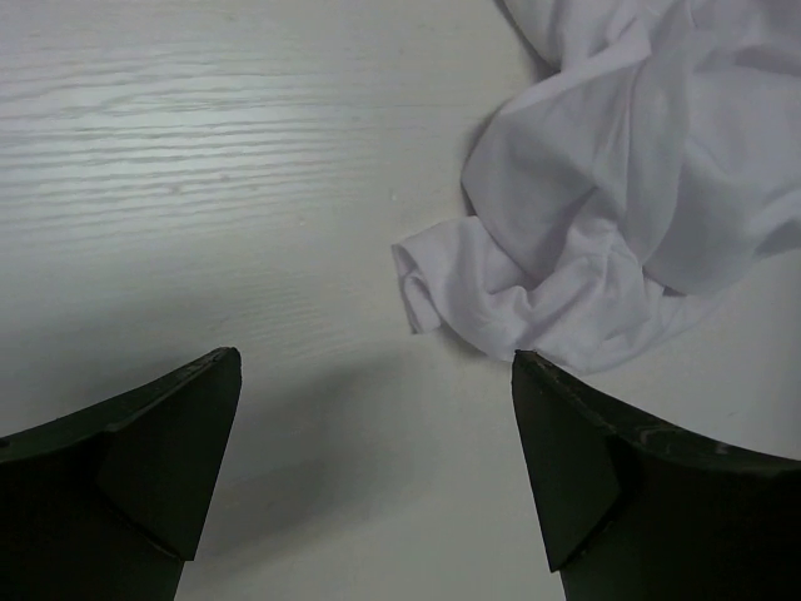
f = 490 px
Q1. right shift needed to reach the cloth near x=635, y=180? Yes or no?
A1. yes

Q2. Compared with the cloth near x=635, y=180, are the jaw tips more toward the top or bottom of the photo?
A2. bottom

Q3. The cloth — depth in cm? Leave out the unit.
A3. 18.8

